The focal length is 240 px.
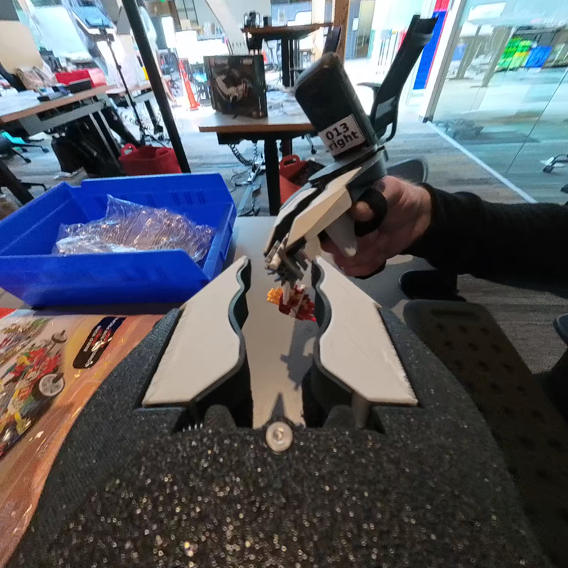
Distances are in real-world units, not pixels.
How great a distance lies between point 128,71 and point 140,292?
10.283ft

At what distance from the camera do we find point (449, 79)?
3.171m

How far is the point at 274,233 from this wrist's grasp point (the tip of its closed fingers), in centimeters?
3.7

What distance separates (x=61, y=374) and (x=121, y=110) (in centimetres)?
312.1

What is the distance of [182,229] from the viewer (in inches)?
15.15

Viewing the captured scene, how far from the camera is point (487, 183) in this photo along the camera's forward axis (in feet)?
6.740

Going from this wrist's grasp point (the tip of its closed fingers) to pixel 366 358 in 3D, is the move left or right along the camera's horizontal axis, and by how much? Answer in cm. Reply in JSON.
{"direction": "right", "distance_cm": 2.5}

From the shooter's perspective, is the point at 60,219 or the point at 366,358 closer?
the point at 366,358

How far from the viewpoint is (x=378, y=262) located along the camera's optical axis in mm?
254

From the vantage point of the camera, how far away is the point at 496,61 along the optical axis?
10.232 feet

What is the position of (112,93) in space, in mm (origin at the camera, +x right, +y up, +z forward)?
(-1502, 1673, 2087)

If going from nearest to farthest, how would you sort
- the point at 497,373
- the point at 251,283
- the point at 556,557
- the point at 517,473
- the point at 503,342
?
the point at 556,557 → the point at 517,473 → the point at 497,373 → the point at 503,342 → the point at 251,283

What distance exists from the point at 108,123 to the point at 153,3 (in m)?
4.682

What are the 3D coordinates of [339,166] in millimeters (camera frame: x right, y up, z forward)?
(52, 109, 222)

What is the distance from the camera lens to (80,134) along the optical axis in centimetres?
227.4

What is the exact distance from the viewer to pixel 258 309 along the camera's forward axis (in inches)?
12.86

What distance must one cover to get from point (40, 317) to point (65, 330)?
0.196ft

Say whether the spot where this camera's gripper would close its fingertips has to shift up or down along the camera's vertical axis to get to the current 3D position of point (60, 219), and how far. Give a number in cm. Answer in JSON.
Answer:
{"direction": "up", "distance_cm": 9.4}

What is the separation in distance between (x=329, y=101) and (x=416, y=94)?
213.44 inches

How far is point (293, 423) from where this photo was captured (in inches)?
8.79

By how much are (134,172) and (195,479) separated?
2.845m

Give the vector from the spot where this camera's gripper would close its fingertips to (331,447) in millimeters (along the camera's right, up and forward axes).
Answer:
(10, -49, -102)

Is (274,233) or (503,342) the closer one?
(274,233)

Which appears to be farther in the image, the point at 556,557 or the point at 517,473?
the point at 517,473

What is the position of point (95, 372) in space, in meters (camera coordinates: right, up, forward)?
(-0.198, -0.093, 0.251)

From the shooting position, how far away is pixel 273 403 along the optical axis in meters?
0.242

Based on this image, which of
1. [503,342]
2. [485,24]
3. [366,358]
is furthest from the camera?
[485,24]
